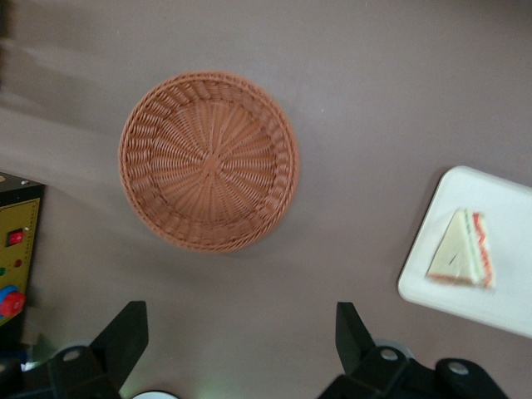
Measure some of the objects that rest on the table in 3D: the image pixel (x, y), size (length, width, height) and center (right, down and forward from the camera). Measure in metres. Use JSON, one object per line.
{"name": "brown wicker basket", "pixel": [209, 160], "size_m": [0.282, 0.280, 0.057], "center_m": [-0.091, -0.059, 0.546]}

